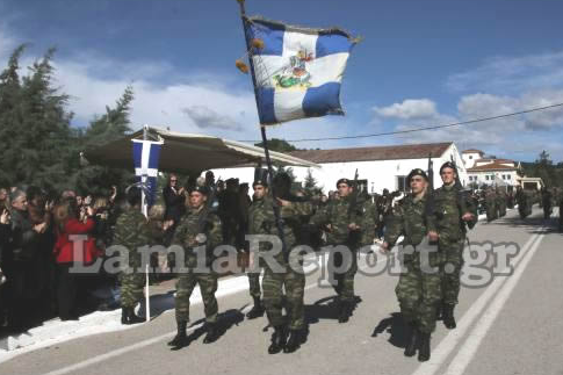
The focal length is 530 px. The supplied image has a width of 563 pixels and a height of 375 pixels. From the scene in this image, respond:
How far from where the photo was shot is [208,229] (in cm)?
607

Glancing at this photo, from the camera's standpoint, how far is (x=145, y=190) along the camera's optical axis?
25.6 ft

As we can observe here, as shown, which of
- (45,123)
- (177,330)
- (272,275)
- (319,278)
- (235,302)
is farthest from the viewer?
(45,123)

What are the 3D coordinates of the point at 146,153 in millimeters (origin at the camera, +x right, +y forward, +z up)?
(-1998, 7947, 503)

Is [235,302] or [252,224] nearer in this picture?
[252,224]

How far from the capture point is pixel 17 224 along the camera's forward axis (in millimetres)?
7084

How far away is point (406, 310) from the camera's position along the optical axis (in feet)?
17.6

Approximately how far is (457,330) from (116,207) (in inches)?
243

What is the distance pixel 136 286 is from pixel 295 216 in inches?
99.9

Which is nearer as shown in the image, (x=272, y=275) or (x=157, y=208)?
(x=272, y=275)

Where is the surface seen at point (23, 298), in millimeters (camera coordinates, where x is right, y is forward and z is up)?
(-3272, 6872, -1413)

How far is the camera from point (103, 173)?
608 inches

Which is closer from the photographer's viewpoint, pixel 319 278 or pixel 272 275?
pixel 272 275

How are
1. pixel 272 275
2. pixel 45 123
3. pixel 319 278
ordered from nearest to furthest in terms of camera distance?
pixel 272 275, pixel 319 278, pixel 45 123

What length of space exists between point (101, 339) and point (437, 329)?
3961 millimetres

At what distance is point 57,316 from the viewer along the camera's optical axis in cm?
755

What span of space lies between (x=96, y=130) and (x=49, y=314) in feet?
32.0

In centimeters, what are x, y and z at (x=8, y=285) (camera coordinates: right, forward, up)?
(-337, 669, -120)

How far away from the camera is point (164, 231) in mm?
7148

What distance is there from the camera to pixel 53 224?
762 cm

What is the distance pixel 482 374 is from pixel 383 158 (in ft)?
180

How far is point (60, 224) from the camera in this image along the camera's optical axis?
7460 mm

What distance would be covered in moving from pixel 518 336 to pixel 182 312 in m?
3.71
